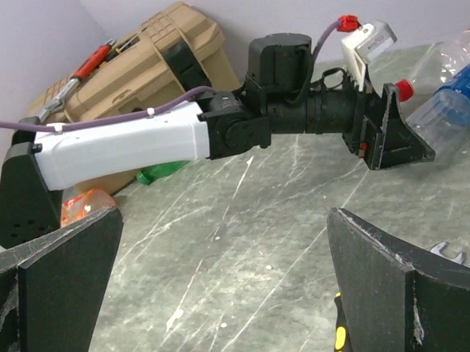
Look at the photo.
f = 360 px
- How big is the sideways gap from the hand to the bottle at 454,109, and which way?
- right: 285 millimeters
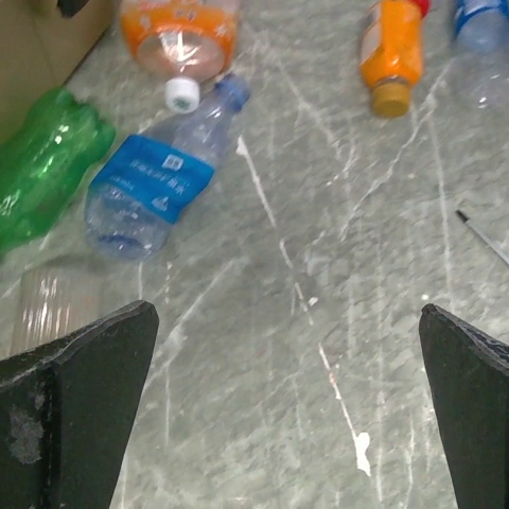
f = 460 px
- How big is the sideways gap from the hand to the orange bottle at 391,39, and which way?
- right: 91 millimeters
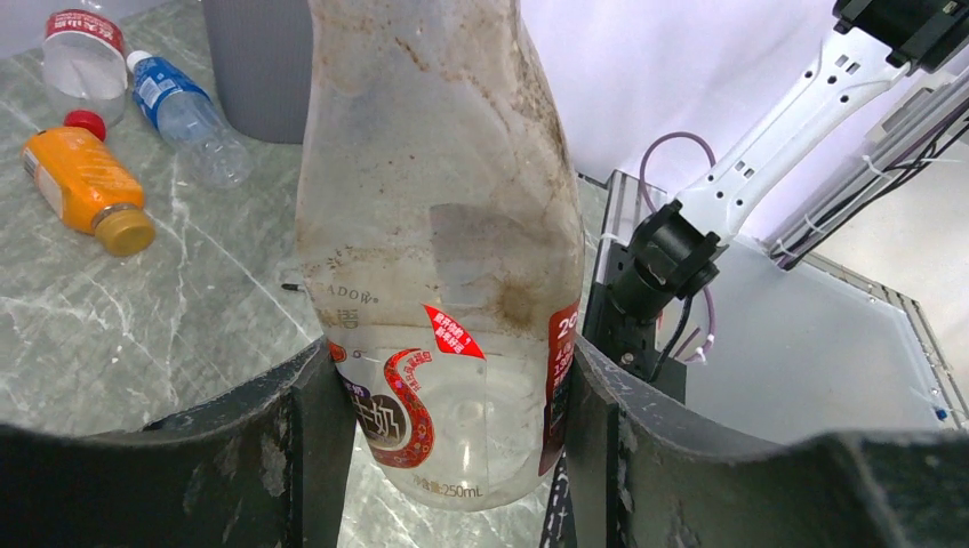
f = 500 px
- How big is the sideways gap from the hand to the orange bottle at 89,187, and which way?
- left: 324 millimeters
